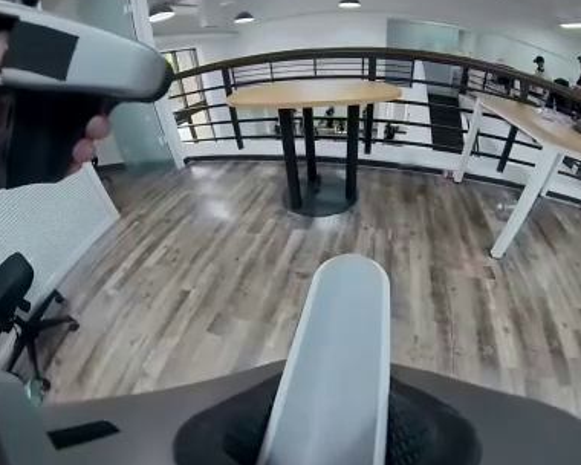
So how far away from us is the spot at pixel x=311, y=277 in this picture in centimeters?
Around 112.6cm.
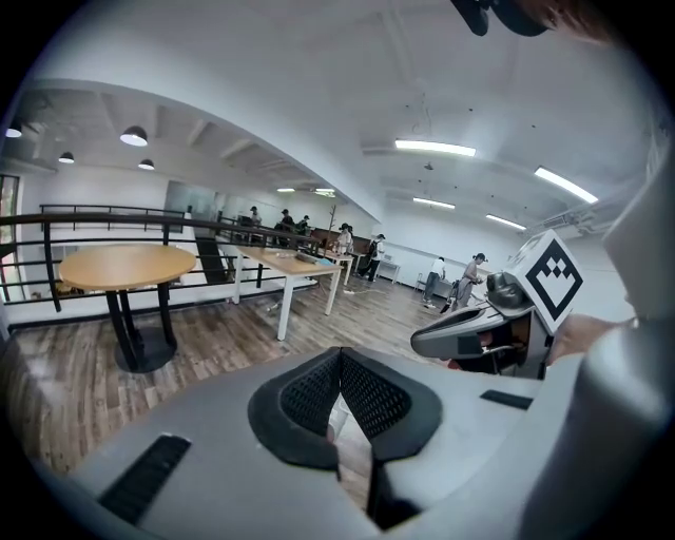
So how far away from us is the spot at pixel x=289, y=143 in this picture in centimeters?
Around 183.9cm.
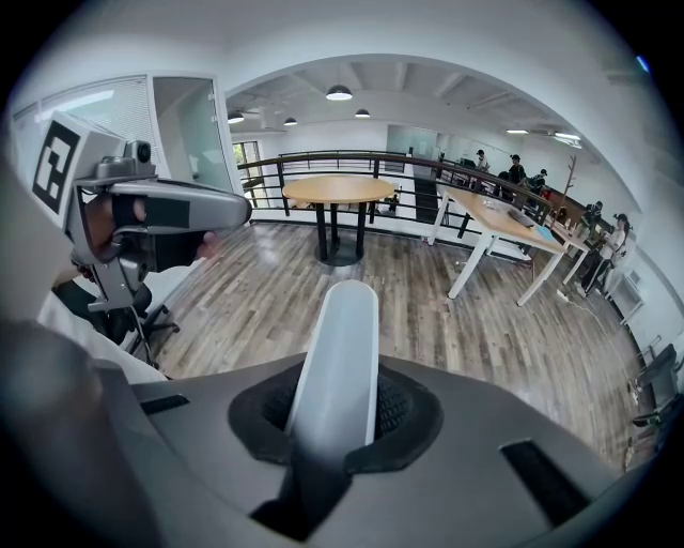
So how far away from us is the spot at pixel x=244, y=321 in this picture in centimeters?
Around 114.6cm.
